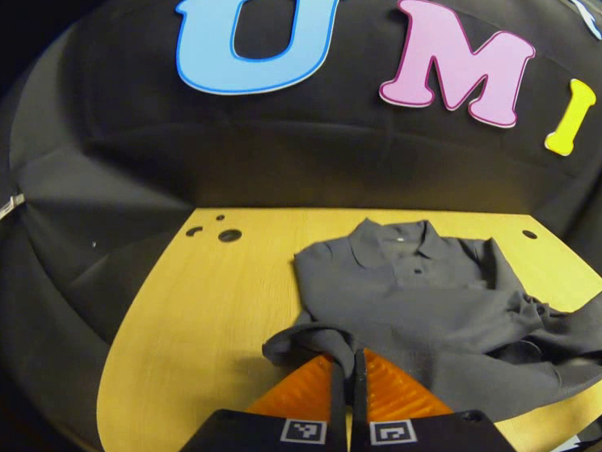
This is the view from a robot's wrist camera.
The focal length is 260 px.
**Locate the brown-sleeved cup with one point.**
No brown-sleeved cup in this image

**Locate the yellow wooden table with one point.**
column 197, row 330

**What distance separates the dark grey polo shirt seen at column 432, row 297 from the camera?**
Around 34.9 cm

